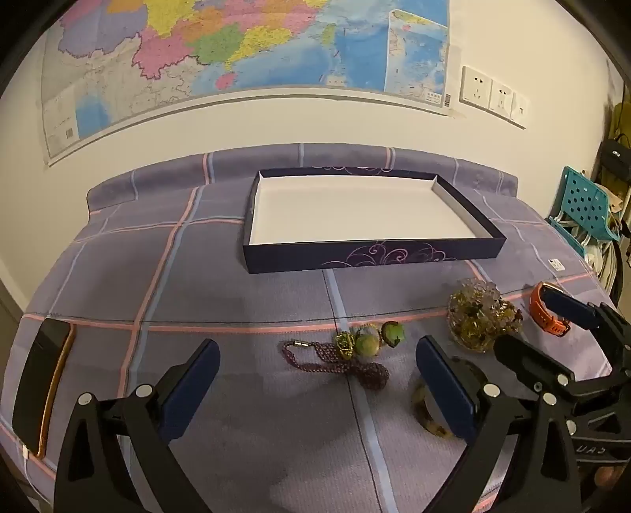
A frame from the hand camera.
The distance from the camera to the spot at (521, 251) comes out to 10.3 inches.
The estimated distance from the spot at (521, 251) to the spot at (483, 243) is 4.7 inches.
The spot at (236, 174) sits 15.4 inches from the camera.
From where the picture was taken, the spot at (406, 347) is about 6.5 inches away.
